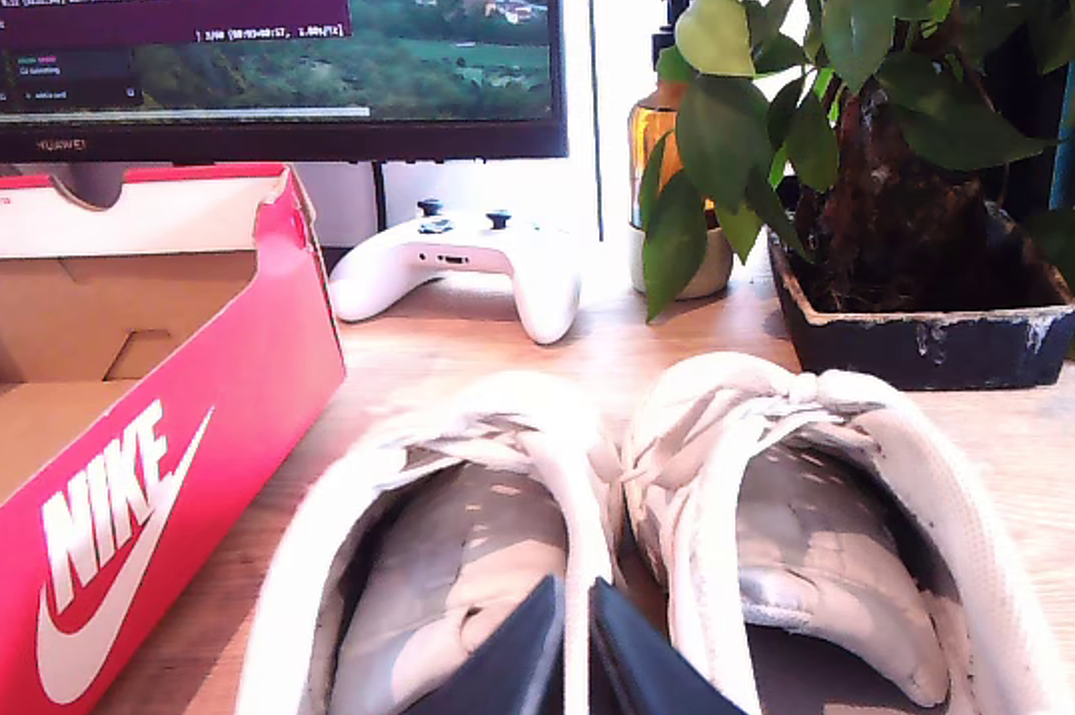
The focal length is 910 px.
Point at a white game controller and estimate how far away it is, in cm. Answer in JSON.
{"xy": [434, 246], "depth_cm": 53.1}
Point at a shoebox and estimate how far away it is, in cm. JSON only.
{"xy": [122, 366], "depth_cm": 48.6}
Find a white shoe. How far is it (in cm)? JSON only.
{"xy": [802, 506], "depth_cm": 25.2}
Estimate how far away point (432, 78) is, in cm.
42.8
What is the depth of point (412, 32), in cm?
42.1
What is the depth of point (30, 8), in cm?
45.8
